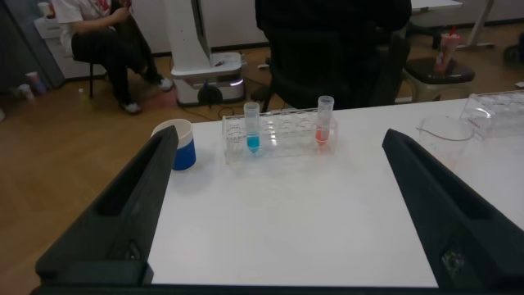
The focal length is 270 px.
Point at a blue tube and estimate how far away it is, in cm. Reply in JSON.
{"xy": [251, 127], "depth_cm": 52.9}
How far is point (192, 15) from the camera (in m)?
1.847
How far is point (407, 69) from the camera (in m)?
1.490
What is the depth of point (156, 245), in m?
0.424
